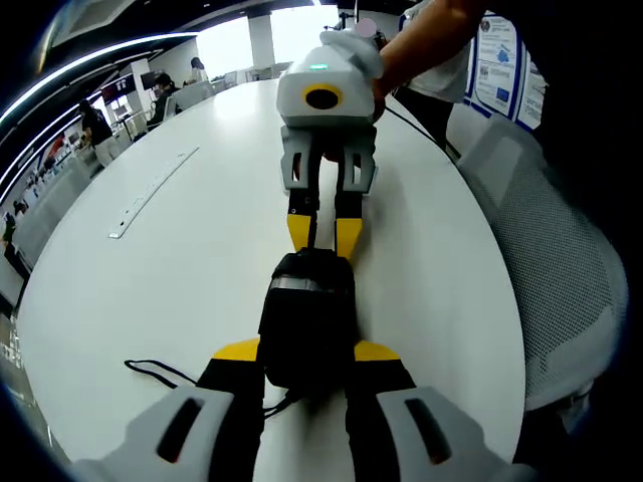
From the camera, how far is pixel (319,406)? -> 0.123 m
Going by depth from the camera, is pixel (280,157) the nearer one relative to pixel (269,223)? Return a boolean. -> False
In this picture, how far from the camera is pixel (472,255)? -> 0.203 m
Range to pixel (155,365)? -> 0.133 m
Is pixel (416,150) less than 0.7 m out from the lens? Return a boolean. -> True
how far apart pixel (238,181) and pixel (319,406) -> 0.310 m
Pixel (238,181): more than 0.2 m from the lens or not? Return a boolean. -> True
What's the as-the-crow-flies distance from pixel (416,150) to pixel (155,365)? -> 0.528 m
